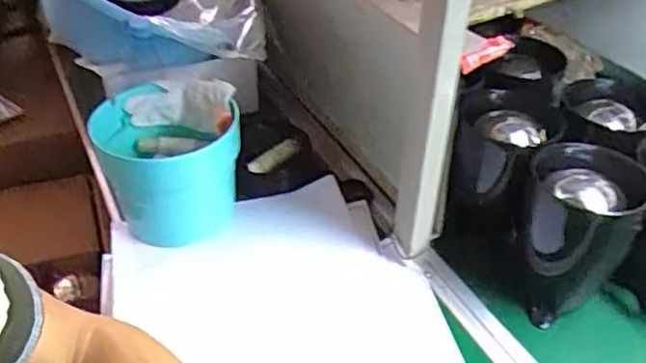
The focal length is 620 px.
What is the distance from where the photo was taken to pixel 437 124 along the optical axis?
3.324ft

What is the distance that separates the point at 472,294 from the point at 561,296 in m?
0.115

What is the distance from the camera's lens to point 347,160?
101.9cm

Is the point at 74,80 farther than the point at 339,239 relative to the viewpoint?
Yes

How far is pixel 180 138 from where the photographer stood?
888 mm

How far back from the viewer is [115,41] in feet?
3.085

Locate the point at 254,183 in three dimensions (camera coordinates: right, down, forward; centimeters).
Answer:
(-10.5, 0.4, 94.3)

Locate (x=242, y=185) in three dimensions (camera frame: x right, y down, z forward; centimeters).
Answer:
(-12.5, 0.7, 95.8)

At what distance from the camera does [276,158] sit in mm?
922

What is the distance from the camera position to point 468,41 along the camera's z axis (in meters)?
0.716

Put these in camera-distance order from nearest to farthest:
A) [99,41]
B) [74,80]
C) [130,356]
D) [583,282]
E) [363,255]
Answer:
[130,356], [583,282], [363,255], [99,41], [74,80]

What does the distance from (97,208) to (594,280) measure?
900 mm

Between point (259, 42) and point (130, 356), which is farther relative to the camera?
point (259, 42)

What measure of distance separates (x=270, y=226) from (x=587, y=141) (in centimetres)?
44.9

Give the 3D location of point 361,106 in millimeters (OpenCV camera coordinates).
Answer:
(70, -137, 1131)

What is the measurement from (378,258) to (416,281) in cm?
6.3

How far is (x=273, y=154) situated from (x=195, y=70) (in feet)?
0.579

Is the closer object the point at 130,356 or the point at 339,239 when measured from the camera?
the point at 130,356

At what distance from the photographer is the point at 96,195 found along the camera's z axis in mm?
1230

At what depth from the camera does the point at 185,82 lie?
902 millimetres

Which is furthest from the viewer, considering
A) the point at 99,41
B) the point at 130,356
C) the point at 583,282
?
the point at 99,41

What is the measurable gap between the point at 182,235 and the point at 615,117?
2.017 ft

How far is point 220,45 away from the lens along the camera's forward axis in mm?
954
